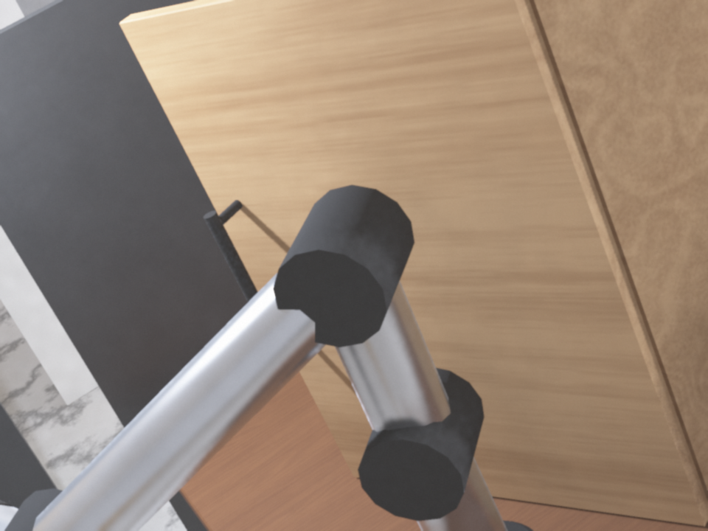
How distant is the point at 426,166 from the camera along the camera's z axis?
2.769 ft

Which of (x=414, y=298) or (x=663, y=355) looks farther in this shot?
(x=414, y=298)

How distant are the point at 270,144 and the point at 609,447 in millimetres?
331

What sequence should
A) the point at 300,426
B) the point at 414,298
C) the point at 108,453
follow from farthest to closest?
the point at 300,426 > the point at 414,298 > the point at 108,453

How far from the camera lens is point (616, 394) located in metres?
0.875

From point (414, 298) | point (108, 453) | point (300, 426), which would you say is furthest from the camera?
point (300, 426)

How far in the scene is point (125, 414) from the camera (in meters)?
1.355

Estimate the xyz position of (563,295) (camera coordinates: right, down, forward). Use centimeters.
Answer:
(14.1, 2.0, 84.6)

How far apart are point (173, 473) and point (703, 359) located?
0.369 m

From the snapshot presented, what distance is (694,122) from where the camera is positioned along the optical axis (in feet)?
2.656

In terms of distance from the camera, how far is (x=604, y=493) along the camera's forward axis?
0.948 m

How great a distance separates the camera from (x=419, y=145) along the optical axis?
83.6 centimetres

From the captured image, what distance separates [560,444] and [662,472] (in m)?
0.081

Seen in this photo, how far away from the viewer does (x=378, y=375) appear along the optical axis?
80.9 centimetres

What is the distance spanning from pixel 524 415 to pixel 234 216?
27.5 centimetres

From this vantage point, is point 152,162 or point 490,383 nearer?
point 490,383

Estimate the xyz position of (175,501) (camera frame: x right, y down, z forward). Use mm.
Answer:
(-201, 265, 1409)

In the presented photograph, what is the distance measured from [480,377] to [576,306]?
0.128 meters

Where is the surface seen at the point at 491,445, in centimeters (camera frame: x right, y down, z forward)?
(10.8, 14.2, 98.9)

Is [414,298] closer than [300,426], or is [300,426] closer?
[414,298]

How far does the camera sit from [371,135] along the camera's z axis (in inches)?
33.67

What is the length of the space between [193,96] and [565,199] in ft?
0.987

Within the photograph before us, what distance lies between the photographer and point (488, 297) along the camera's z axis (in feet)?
2.914
